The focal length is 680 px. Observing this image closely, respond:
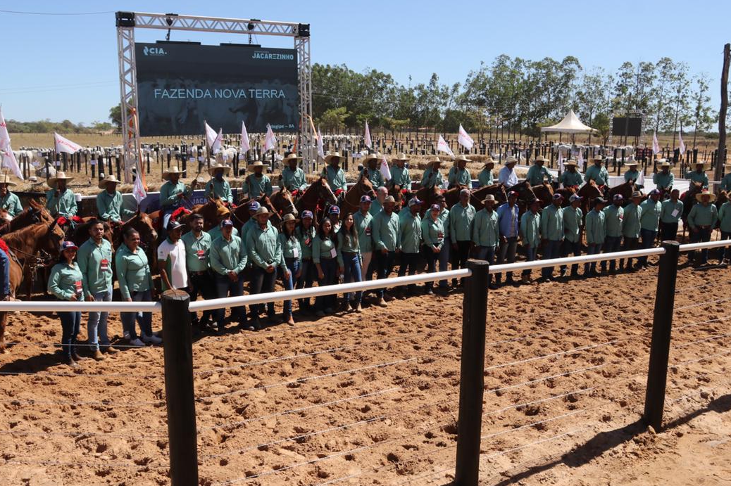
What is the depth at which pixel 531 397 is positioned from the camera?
6.31 metres

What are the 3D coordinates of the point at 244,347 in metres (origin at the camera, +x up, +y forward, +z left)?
(-1.32, 8.49, 1.53)

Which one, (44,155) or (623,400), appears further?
(44,155)

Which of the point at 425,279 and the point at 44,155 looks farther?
the point at 44,155

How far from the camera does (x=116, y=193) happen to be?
12794 millimetres

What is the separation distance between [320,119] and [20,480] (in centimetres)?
6910

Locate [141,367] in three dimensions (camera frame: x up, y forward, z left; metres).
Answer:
(-1.43, 7.73, 2.57)

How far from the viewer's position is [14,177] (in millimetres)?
34075

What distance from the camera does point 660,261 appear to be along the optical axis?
200 inches

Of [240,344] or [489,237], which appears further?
[489,237]

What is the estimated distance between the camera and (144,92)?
877 inches

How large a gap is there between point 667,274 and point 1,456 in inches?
211

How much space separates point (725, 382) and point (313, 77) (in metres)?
75.1

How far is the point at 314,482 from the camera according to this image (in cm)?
476

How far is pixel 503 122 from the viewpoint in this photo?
226 feet

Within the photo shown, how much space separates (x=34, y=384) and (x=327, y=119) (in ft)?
205

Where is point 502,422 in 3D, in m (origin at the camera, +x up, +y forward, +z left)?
(-1.53, 5.74, -1.17)

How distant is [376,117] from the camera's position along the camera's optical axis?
73.2m

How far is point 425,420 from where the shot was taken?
5.82 m

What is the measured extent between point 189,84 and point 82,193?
21.2 feet

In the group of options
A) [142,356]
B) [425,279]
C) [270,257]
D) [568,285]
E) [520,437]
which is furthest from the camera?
[568,285]

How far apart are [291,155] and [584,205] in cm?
696

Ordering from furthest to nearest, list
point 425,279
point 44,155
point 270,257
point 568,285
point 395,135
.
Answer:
point 395,135
point 44,155
point 568,285
point 270,257
point 425,279
